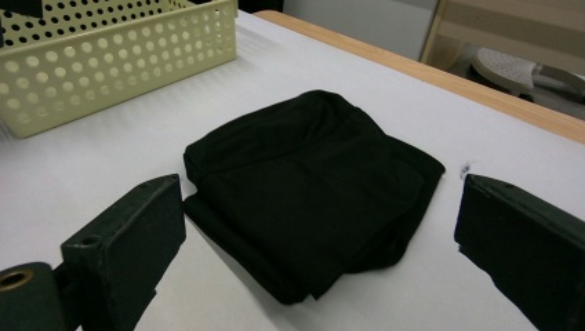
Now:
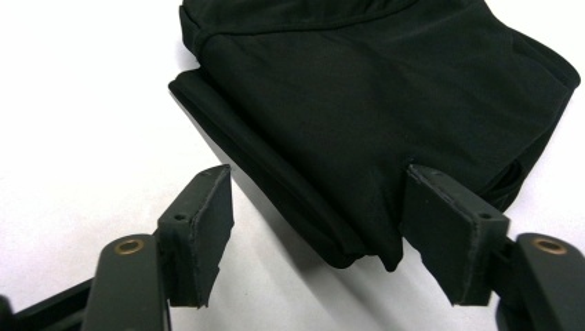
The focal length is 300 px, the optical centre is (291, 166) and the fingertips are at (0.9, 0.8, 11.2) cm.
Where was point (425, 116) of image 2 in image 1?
[336, 209]
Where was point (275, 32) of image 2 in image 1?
[244, 165]
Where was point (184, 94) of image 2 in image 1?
[190, 211]
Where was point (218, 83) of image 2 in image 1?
[211, 203]
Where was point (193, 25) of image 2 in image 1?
[194, 168]
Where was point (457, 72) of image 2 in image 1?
[357, 177]
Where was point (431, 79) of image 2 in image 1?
[341, 184]
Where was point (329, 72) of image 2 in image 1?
[278, 189]
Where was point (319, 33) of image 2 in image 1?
[273, 160]
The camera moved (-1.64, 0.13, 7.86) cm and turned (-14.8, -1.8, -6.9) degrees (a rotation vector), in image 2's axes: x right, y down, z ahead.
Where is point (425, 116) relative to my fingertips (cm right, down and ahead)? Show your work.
Same point in image 1: (336, 209)
Lens distortion: small
Corrected for the turn = (336, 209) rotated by (14.8, 1.8, 6.9) degrees = (345, 137)
Disparity in x = 345 - 425 = -80 px
Pixels from centre = 345 - 291 = 54 px
Depth = (focal length · move right - pixels from centre · move ahead) / disparity = (300 · (-1.64) - 54 · 7.86) / (-80) = (-492 - 424.44) / (-80) = -916.44 / (-80) = 11.5 cm
Right of the camera = (x - centre x) · depth / focal length = (425 - 291) · 11.5 / 300 = 5.1 cm
Down from the camera = (y - centre y) · depth / focal length = (116 - 166) · 11.5 / 300 = -1.9 cm
From the fingertips = (right, down, depth) - fingertips = (5.1, -1.9, 11.5) - (0.9, 0.8, 11.2) = (4.2, -2.7, 0.3) cm
Would the fingertips close on that exact spot? no
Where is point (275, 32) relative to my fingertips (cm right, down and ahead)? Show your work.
Same point in image 1: (244, 165)
Lens distortion: small
Corrected for the turn = (244, 165) rotated by (14.8, 1.8, 6.9) degrees = (257, 81)
Disparity in y = 81 - 32 = 49 px
Pixels from centre = 81 - 166 = -85 px
Depth = (focal length · move down - pixels from centre · move ahead) / disparity = (300 · 0.13 - (-85) · 7.86) / 49 = (39 - (-668.1)) / 49 = 707.1 / 49 = 14.4 cm
Right of the camera = (x - centre x) · depth / focal length = (275 - 291) · 14.4 / 300 = -0.8 cm
Down from the camera = (y - centre y) · depth / focal length = (32 - 166) · 14.4 / 300 = -6.4 cm
From the fingertips = (right, down, depth) - fingertips = (-0.8, -6.4, 14.4) - (0.9, 0.8, 11.2) = (-1.7, -7.2, 3.2) cm
Would the fingertips close on that exact spot? no
